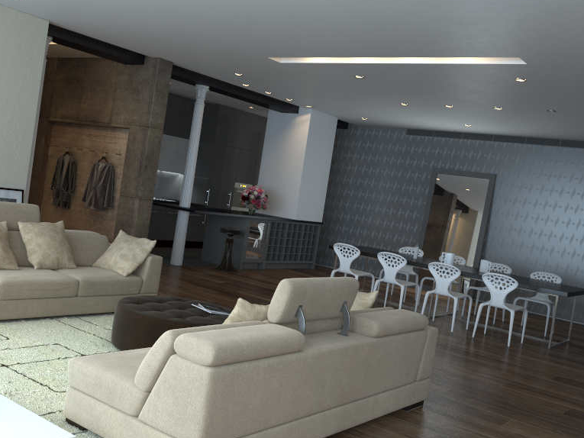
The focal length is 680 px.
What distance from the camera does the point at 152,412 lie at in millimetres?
3212

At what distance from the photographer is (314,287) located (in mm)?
3919

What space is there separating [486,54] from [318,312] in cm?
365

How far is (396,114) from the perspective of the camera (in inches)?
453

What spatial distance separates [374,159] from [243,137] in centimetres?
286

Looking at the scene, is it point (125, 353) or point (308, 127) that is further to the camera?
point (308, 127)

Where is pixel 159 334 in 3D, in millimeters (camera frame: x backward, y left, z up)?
(-4980, 984, -856)

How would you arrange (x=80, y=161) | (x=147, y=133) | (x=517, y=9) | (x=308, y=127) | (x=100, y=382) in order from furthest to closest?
(x=308, y=127) > (x=80, y=161) > (x=147, y=133) > (x=517, y=9) > (x=100, y=382)

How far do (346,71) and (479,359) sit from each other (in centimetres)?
369

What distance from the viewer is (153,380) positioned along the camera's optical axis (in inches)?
127

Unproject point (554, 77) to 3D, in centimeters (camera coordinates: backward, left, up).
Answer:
(-708, -270, 146)

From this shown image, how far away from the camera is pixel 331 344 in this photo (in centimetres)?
394

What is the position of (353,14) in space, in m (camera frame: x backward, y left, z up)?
(-5.76, -0.52, 1.74)

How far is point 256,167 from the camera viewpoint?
1497 cm

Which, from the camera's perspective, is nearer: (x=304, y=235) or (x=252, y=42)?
(x=252, y=42)

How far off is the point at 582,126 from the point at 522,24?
521cm

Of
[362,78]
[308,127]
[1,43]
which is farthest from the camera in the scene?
[308,127]

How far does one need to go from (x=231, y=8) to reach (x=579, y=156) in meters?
7.66

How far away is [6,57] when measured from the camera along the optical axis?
292 inches

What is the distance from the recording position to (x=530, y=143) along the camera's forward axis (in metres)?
12.1

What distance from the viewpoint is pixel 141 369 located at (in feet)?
10.7

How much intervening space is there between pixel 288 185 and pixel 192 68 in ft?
11.7

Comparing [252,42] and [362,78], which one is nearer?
[252,42]
